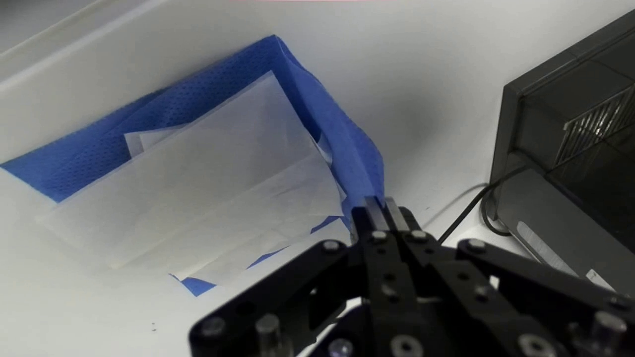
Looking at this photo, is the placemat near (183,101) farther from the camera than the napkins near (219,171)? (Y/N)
N
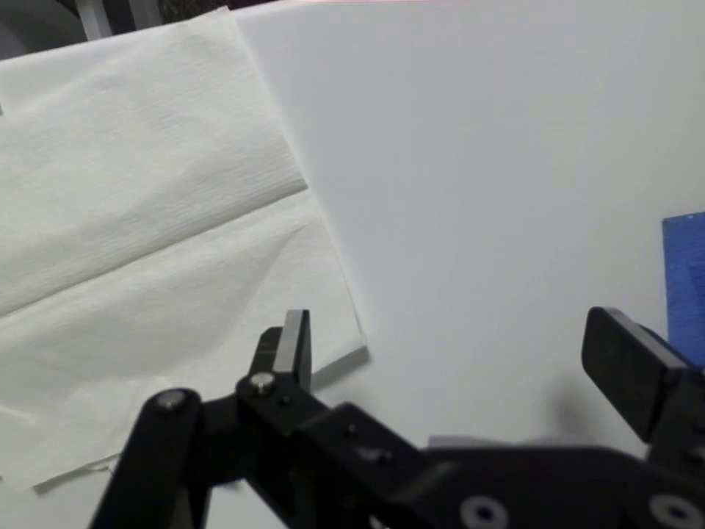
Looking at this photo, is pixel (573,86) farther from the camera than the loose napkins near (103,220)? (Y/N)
N
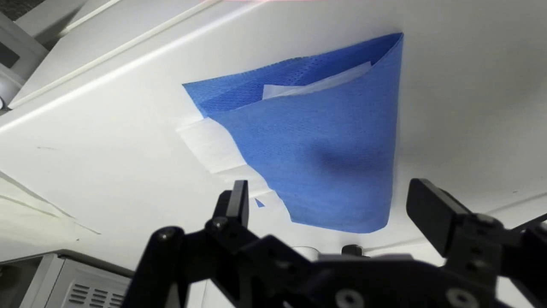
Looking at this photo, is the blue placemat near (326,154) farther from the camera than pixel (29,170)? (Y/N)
N
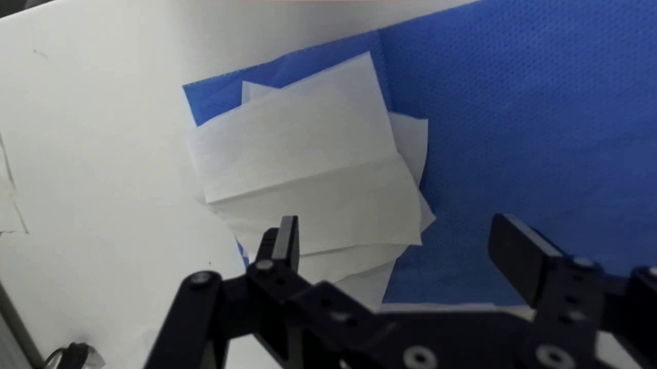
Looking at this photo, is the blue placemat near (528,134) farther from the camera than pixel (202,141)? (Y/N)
N
